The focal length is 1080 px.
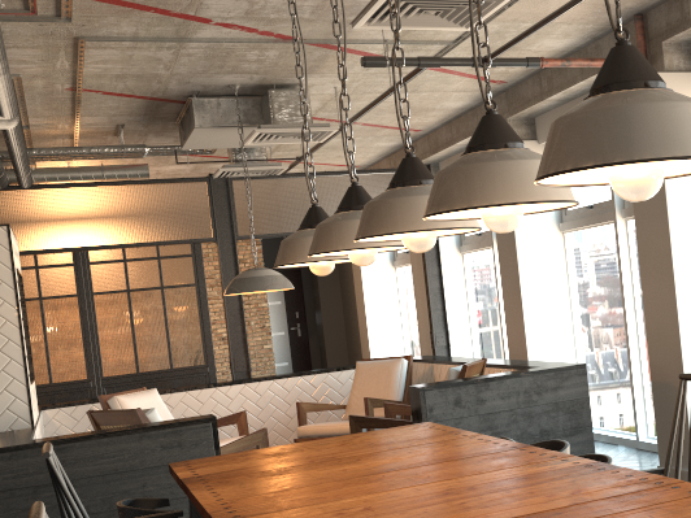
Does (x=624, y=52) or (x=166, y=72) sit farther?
(x=166, y=72)

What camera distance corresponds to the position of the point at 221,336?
1564 cm

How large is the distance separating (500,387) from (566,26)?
2.46 m

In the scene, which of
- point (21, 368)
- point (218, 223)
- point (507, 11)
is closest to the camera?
point (507, 11)

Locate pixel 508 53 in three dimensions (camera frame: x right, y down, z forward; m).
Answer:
(1.18, -1.51, 7.99)

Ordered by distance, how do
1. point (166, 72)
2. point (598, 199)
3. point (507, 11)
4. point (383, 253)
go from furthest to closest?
point (383, 253)
point (598, 199)
point (166, 72)
point (507, 11)

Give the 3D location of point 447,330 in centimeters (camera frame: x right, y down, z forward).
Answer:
(104, 73, 1131)

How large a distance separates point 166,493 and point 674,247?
3.35 metres

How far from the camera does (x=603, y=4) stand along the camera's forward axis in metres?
6.70

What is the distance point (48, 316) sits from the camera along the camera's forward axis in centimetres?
1159

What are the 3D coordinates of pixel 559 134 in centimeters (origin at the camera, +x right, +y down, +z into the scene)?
(35, -21, 181)

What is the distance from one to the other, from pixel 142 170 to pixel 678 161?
987 centimetres

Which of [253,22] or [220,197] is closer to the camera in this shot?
[253,22]

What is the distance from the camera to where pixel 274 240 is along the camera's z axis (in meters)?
18.5

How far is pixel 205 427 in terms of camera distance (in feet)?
21.7

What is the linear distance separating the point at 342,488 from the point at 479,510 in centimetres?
80

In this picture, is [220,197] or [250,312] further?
[250,312]

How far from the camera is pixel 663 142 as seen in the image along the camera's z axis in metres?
1.69

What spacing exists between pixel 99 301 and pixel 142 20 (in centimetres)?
545

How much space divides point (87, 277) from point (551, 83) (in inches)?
210

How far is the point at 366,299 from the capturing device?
48.8 feet

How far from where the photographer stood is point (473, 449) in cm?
406

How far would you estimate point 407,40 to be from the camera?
745cm
